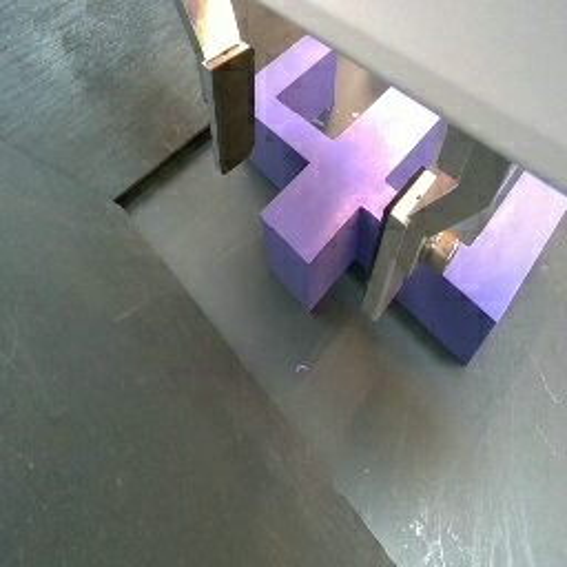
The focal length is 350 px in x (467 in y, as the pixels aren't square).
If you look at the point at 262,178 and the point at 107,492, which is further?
the point at 262,178

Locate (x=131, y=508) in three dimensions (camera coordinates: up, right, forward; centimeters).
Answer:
(-3.8, -3.3, 7.8)

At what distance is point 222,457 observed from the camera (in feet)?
0.340

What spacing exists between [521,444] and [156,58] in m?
0.233

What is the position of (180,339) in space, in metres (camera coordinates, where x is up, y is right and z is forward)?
(-0.016, -0.037, 0.135)

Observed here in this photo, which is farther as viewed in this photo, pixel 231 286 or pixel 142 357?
pixel 231 286

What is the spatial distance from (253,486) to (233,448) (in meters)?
0.011

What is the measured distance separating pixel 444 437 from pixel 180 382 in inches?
4.06

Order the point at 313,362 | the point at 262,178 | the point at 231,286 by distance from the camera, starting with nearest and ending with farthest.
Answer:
the point at 313,362 → the point at 231,286 → the point at 262,178

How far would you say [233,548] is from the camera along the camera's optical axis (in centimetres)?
8.4

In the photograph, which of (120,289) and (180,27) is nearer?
(120,289)

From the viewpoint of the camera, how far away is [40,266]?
4.68 inches

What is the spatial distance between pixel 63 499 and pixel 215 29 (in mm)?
136

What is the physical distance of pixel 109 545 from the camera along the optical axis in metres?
0.069

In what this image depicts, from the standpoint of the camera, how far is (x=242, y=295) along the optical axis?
17.2 cm

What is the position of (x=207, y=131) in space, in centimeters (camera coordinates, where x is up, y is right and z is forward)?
(7.6, -4.6, 22.9)

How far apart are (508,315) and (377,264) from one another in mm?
79

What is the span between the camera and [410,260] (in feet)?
0.375

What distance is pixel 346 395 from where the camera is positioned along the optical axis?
14.7 cm

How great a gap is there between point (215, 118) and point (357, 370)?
0.104 m

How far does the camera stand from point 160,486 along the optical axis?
8.5 centimetres

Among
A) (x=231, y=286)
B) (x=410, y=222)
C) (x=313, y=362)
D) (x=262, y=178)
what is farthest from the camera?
(x=262, y=178)

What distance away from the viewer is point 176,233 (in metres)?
0.192
